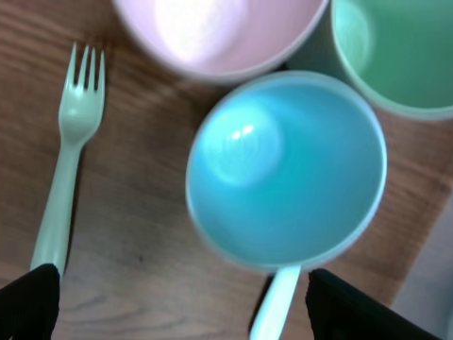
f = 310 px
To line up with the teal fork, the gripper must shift left.
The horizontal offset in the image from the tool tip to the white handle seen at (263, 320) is 57 millimeters right.
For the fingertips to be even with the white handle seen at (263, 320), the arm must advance 80 millimeters.
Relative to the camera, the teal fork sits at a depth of 182 millimeters.
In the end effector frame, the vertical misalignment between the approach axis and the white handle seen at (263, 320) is 123 millimeters down.
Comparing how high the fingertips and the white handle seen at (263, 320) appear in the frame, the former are higher.
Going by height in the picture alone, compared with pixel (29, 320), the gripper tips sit higher.
